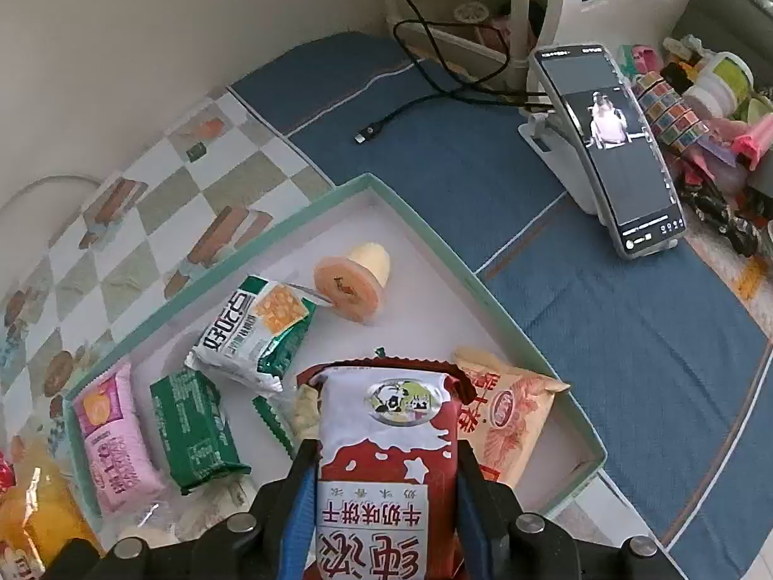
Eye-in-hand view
Can I get the width of the round orange cup?
Answer: 4 cm
distance from the red-and-white biscuit pack at pixel 383,471 to the white-green pack at pixel 254,331?
Answer: 14 cm
Is it the red-and-white biscuit pack at pixel 383,471 or the green pack at pixel 194,427 that's closer to the camera?
Answer: The red-and-white biscuit pack
